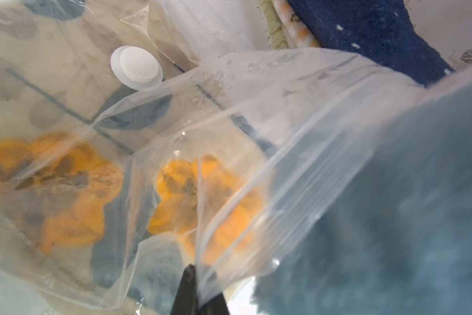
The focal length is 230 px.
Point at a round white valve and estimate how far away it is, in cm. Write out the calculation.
Location: (134, 64)
Edge pixels: (127, 45), (144, 88)
Span in pixels = √((144 - 127)² + (88 - 45)²) = 46 px
Physical span ≈ 4.7 cm
Depth = focal length × physical span / span in pixels = 230 × 4.7 / 46 = 23.5 cm
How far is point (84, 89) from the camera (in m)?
0.227
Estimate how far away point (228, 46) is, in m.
0.345
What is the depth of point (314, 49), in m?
0.315
